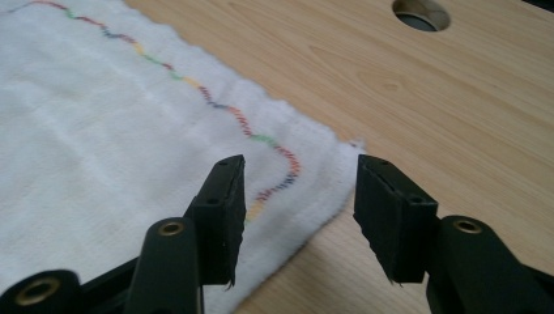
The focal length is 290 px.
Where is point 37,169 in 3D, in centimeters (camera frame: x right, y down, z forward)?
(-11.8, 0.6, 13.9)

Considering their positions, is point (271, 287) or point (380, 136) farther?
point (380, 136)

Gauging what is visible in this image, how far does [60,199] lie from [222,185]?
0.103 metres

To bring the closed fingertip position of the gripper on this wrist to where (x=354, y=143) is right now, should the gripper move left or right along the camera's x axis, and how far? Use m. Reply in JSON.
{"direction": "right", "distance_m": 0.036}

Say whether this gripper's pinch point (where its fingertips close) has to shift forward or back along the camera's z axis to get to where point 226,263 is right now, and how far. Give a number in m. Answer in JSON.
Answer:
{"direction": "back", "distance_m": 0.042}

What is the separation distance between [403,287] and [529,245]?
73mm

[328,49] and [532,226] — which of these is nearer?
[532,226]

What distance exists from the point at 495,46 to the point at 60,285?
11.56 inches

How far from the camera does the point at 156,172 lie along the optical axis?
0.473ft

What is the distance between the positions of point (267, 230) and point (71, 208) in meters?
0.092

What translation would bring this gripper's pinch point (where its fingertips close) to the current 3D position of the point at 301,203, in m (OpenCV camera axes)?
(0.003, 0.017, 0.030)

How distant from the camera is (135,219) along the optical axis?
13.1cm

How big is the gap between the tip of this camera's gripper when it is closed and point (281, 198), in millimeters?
34

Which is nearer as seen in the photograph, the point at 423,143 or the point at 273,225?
the point at 273,225

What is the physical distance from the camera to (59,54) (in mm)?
179

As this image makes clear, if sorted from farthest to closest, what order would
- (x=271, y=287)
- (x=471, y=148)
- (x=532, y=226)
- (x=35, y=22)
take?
(x=35, y=22)
(x=471, y=148)
(x=532, y=226)
(x=271, y=287)

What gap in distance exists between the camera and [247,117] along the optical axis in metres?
0.167

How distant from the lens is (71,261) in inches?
4.72

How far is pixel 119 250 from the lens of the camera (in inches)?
4.87

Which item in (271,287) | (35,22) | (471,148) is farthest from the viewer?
(35,22)

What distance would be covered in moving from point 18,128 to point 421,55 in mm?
258

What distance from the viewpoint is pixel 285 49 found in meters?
0.200

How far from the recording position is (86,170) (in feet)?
0.463

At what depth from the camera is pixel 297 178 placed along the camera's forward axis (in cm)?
14.9

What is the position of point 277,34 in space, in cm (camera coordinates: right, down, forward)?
(0.1, -8.9, 20.7)

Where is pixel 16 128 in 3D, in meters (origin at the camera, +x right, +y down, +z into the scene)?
(-0.138, -0.015, 0.150)

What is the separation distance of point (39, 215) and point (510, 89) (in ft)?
0.950
